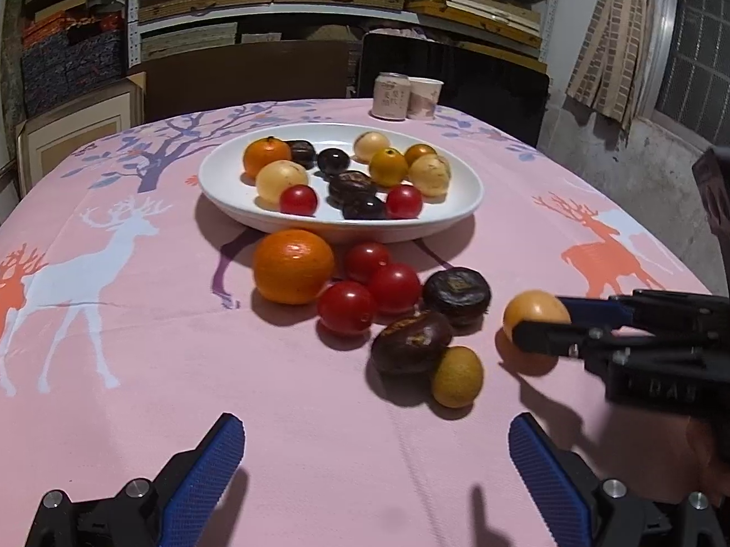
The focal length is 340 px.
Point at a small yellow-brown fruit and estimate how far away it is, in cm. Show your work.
Location: (457, 377)
Edges: (445, 407), (472, 350)
Size in pixels = sqrt((472 - 445)**2 + (407 - 350)**2) = 63 px
Actual size ~ 2.9 cm
Depth = focal length * actual size / size in pixels = 340 * 2.9 / 63 = 15.7 cm
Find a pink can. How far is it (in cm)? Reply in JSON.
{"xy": [392, 96], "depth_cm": 51.2}
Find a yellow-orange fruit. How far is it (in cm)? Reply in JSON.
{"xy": [534, 312], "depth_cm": 17.4}
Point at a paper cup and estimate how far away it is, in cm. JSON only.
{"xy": [425, 98], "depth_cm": 53.8}
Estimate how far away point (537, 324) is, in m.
0.162
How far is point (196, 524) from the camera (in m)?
0.072
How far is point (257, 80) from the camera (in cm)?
102.6
